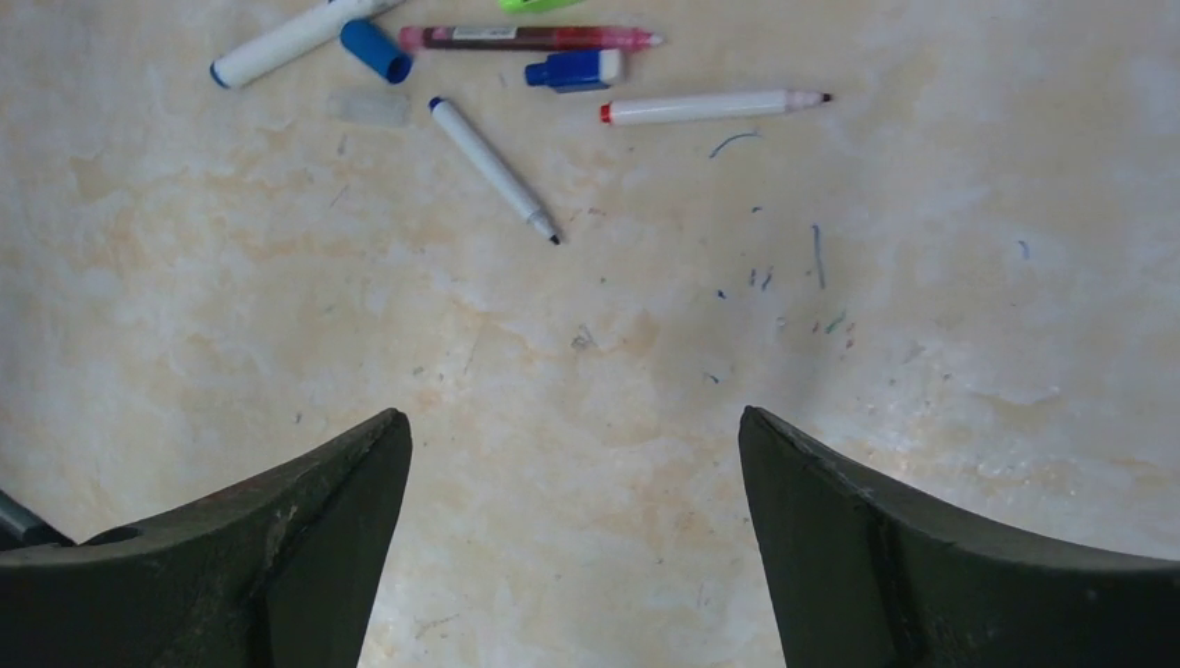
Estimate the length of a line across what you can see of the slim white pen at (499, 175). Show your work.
Real size ≈ 8.5 cm
Opposite edges: (432, 98), (559, 243)
Apparent size = √((559 - 432)² + (243 - 98)²) = 193 px
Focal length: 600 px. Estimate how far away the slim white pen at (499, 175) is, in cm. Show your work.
Distance from the camera = focal length × real size / apparent size = 600 × 8.5 / 193 = 26.4 cm
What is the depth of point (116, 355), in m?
0.369
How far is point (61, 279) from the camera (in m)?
0.377
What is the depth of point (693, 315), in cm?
24.4
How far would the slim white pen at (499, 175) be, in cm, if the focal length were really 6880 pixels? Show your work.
Distance from the camera = focal length × real size / apparent size = 6880 × 8.5 / 193 = 303.0 cm
